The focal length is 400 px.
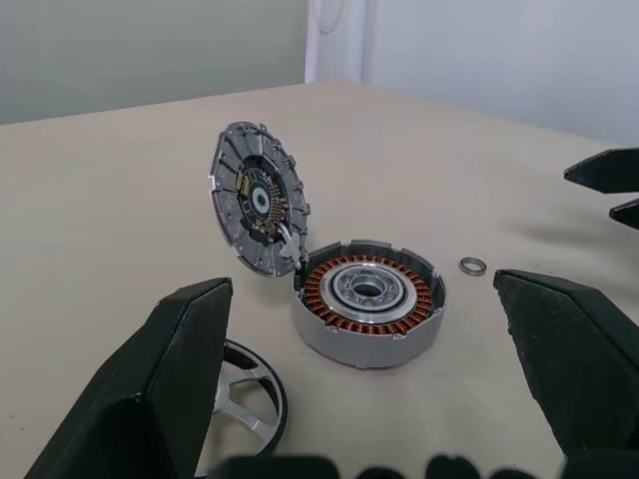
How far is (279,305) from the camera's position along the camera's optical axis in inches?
9.45

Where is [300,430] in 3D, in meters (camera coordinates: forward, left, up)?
(0.172, 0.008, -0.083)

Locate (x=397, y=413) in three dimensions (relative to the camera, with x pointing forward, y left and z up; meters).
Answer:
(0.185, -0.037, -0.081)

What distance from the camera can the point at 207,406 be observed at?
0.268 feet

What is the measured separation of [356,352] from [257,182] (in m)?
0.102

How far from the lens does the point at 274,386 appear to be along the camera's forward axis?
17.3cm

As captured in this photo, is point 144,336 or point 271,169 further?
point 271,169

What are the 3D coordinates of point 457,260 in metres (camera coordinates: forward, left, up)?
(0.286, -0.100, -0.015)

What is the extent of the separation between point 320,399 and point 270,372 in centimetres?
2.9

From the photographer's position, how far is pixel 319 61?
1.043 m

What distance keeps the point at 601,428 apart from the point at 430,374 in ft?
0.480

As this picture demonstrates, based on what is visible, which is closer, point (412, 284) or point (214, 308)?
point (214, 308)

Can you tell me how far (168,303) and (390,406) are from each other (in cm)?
14.3

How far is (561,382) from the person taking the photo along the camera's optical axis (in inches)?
3.01

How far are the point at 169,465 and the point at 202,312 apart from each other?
28 mm

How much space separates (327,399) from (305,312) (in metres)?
0.043

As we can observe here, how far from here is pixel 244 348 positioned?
0.191 meters

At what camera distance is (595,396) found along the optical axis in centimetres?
6.7

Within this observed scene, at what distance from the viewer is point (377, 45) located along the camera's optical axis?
940 millimetres

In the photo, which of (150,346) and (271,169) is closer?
(150,346)

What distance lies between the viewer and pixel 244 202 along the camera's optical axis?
0.196 m
